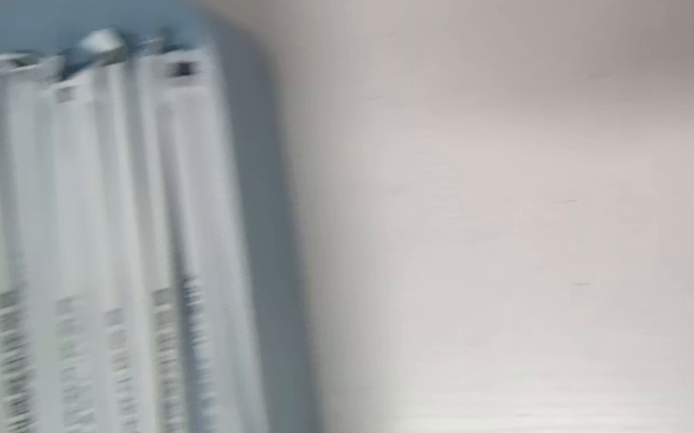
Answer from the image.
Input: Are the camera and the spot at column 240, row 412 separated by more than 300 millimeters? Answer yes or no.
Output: no
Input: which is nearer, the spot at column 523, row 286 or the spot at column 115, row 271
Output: the spot at column 523, row 286
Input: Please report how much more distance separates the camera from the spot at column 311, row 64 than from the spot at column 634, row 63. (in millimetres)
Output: 41 millimeters
